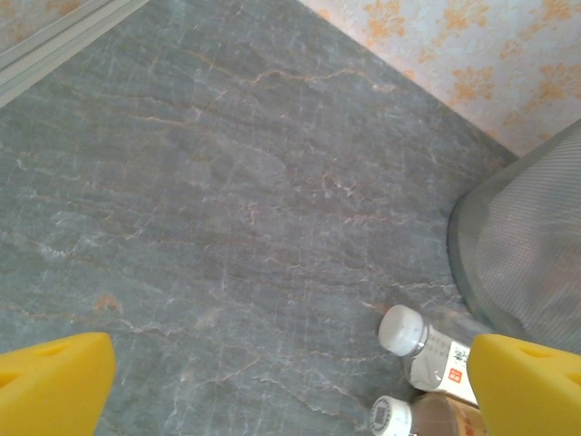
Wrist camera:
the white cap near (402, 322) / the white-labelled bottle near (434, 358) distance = 4 cm
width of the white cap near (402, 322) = 4 cm
